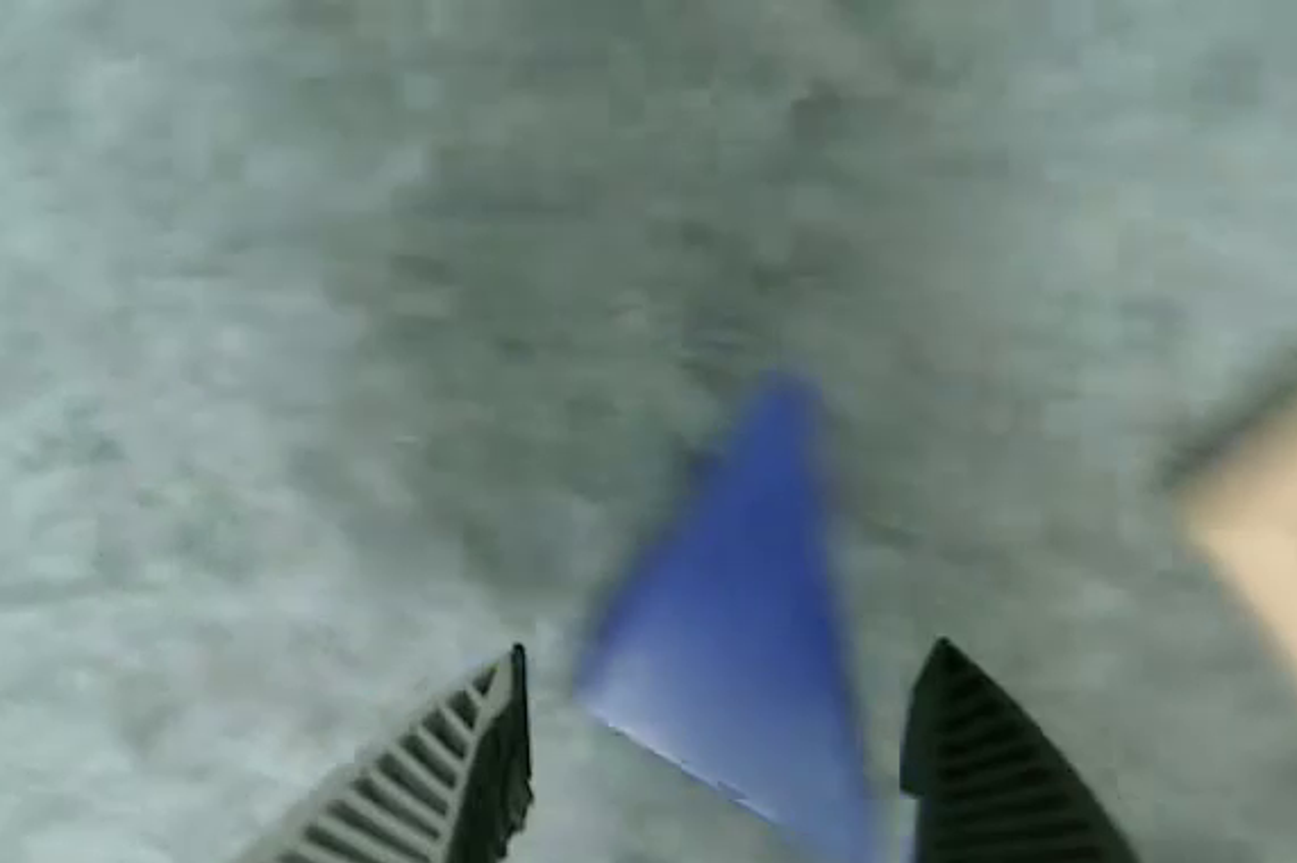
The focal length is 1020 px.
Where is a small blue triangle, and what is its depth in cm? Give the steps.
Position in the image: (714, 664)
Edge pixels: (584, 662), (836, 626)
Size in pixels = √((836 - 584)² + (662 - 626)²) = 255 px
Actual size ≈ 3.1 cm
Distance from the camera = focal length · actual size / size in pixels = 1020 · 3.1 / 255 = 12.4 cm
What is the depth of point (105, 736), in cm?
14.2
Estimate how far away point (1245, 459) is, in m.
0.120
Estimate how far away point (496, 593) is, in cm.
13.3
